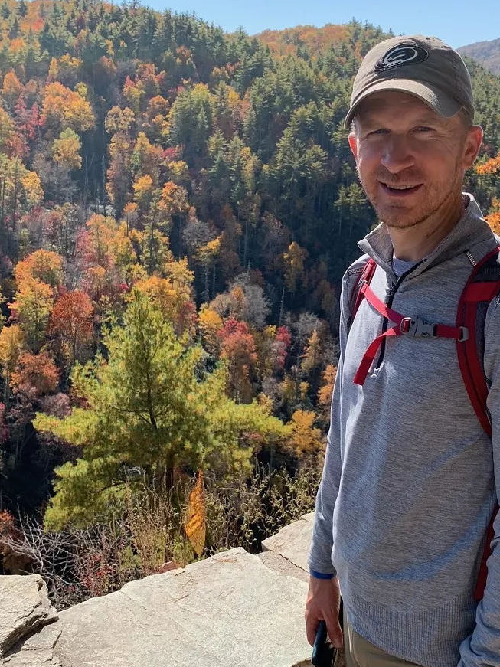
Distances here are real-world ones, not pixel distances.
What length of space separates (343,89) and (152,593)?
79.3 metres

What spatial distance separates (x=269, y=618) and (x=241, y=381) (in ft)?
153

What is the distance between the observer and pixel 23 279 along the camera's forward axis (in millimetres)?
51761

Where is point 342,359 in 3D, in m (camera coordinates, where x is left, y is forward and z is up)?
(-0.21, 1.39, -0.06)

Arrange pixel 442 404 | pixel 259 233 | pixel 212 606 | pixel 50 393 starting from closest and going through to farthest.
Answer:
pixel 442 404, pixel 212 606, pixel 50 393, pixel 259 233

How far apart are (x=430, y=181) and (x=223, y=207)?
2698 inches

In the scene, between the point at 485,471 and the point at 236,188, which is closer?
the point at 485,471

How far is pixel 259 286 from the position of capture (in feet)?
201

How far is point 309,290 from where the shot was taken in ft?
204

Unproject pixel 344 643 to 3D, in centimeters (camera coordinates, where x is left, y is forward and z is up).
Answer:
(-22, 147, -71)

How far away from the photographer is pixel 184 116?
76.6m

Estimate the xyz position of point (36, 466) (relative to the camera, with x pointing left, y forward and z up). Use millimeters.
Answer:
(12965, 39898, -8083)

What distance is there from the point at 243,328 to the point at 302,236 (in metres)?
18.6

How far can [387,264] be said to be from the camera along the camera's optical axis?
49.5 inches

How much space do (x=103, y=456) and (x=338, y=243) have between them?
5636 centimetres

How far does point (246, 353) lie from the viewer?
165 feet

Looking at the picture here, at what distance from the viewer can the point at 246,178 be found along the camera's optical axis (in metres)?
68.2

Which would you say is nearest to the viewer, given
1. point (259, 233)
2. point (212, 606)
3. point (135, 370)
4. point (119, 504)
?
point (212, 606)

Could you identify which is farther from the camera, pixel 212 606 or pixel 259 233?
pixel 259 233

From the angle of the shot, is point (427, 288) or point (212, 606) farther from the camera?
point (212, 606)

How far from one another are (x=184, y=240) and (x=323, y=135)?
832 inches

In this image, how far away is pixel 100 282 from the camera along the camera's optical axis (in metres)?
54.8

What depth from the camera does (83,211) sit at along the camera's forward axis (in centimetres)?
6982
